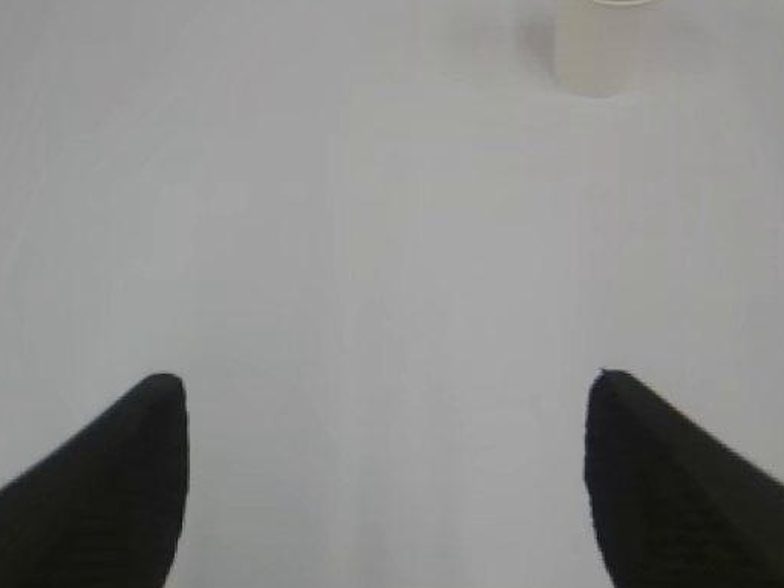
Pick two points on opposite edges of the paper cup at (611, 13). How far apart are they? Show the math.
Physical size ≈ 5.2 cm
Edge pixels: (558, 10), (646, 16)
Size in the image = √((646 − 558)² + (16 − 10)²) = 88 px
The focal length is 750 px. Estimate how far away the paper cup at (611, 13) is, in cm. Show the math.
Distance from the camera = focal length × physical size ÷ size in the image = 750 × 5.2 ÷ 88 = 44.3 cm
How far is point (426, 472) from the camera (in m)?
0.350
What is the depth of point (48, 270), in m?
0.432
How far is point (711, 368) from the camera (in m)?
0.378
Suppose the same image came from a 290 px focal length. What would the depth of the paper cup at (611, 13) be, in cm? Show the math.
Distance from the camera = focal length × physical size ÷ size in the image = 290 × 5.2 ÷ 88 = 17.1 cm
